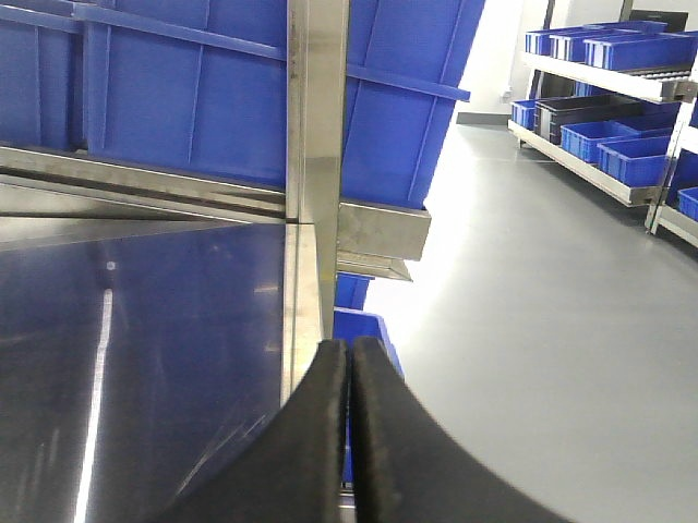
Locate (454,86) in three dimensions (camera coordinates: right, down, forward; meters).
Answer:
(0.134, -0.201, 0.700)

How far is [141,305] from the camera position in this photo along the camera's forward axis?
0.457m

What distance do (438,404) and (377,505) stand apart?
156.7cm

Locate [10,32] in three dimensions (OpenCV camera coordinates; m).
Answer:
(-0.393, -0.243, 0.628)

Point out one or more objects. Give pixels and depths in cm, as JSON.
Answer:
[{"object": "small blue crate", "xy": [365, 328], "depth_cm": 124.1}]

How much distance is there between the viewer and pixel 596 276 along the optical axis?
94.05 inches

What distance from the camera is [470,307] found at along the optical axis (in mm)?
2068

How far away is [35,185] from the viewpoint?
0.630 meters

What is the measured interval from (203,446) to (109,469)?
5.0cm

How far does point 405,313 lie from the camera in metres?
1.997

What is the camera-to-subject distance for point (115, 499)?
27.7 cm

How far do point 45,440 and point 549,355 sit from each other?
1728 millimetres

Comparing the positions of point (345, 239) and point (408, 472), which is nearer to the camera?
point (408, 472)

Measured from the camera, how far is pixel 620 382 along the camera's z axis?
1695mm

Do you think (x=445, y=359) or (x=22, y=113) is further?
(x=445, y=359)

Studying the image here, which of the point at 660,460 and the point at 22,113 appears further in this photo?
the point at 660,460

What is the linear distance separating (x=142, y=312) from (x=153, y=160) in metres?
0.299

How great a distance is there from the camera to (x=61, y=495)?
277 mm
